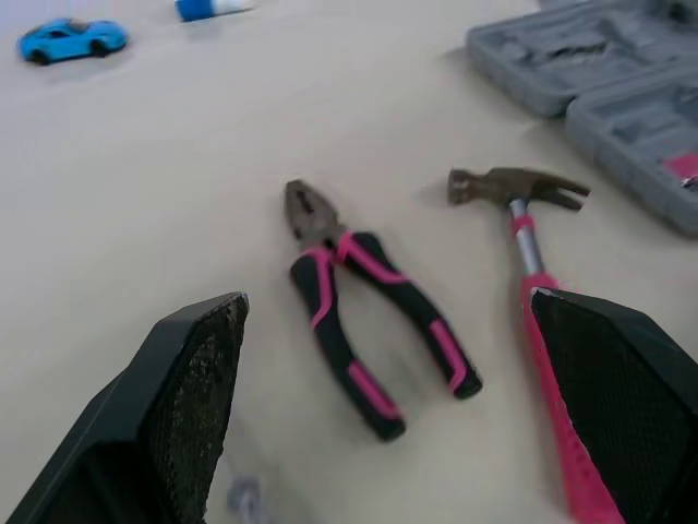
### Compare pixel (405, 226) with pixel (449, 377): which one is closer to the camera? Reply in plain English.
Of pixel (449, 377) and pixel (405, 226), the one nearer the lens is pixel (449, 377).

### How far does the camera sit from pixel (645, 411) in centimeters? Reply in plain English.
Relative to the camera, pixel (645, 411) sits at a depth of 6.5 cm.

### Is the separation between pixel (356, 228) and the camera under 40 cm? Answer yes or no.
Yes.

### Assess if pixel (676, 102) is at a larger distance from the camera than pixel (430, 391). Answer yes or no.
Yes.

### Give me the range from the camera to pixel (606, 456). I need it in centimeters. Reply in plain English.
From where the picture was taken, pixel (606, 456) is about 7.5 cm away.

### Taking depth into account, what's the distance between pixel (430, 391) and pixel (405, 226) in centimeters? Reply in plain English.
The distance from pixel (430, 391) to pixel (405, 226) is 9.5 cm.

